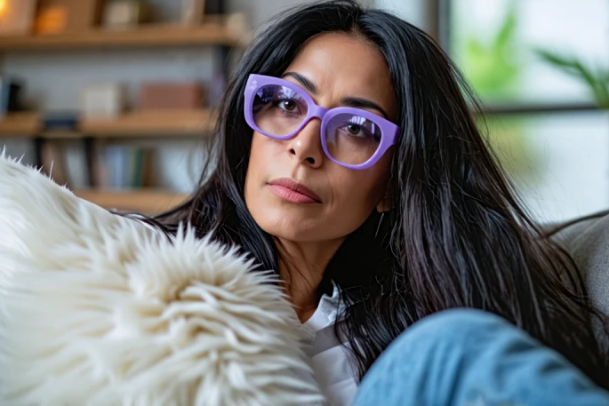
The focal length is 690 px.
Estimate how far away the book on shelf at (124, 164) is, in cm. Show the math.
Edge pixels: (97, 167), (145, 167)
Real size ≈ 25.0 cm
Apparent size = 145 − 97 = 48 px
Distance from the camera = focal length × real size / apparent size = 690 × 25.0 / 48 = 359.4 cm
